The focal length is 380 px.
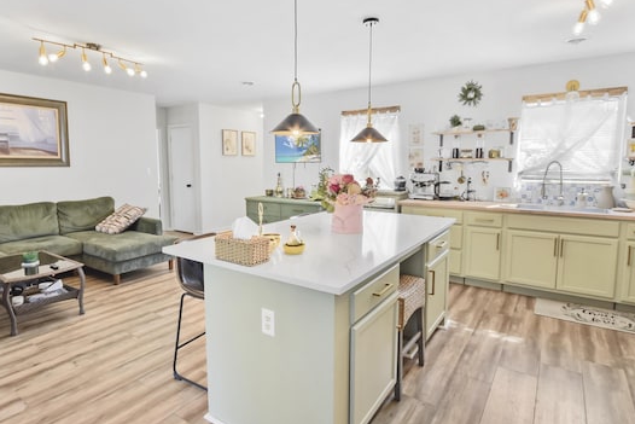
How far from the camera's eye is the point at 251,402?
1.82 m

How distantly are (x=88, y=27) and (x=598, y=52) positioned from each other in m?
4.56

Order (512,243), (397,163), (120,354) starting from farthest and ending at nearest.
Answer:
(397,163) > (512,243) > (120,354)

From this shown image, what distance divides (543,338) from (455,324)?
2.04 feet

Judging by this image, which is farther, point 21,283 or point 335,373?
point 21,283

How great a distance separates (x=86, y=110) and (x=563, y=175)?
595 cm

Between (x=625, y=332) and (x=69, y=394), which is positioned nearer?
(x=69, y=394)

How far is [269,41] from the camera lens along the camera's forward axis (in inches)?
129

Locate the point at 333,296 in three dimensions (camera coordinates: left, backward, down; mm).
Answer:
(-61, -1498, 331)

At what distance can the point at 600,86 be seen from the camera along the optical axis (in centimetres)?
392

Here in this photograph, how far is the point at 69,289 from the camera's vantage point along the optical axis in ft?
10.9

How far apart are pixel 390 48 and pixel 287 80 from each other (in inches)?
65.3

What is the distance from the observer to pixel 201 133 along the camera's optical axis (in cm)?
649

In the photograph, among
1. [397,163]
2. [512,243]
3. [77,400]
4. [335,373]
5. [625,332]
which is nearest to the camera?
[335,373]

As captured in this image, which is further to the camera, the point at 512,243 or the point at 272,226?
the point at 512,243

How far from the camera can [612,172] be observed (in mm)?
3981

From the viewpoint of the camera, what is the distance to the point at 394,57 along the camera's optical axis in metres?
3.79

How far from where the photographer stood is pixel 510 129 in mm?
4342

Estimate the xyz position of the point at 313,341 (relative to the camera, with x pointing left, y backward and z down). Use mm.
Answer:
(20, -1570, 531)

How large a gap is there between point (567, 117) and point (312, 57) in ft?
9.13

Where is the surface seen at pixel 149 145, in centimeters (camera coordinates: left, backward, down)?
(267, -582, -105)

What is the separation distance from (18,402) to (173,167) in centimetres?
545

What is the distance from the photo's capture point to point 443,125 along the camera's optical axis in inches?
187
